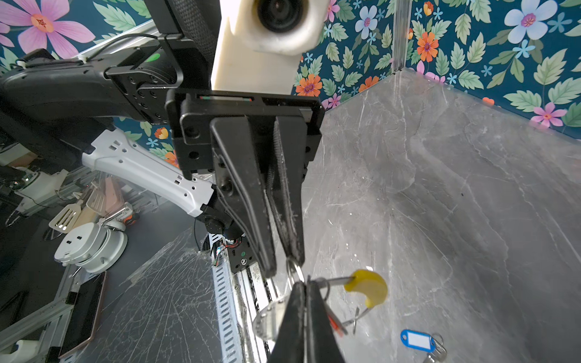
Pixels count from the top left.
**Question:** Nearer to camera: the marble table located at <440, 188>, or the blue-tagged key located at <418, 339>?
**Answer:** The blue-tagged key

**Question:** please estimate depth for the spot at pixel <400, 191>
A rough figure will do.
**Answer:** 483 mm

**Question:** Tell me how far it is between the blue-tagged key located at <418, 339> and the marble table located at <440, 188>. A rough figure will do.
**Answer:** 288 mm

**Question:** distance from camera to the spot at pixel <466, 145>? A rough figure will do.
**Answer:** 510 mm

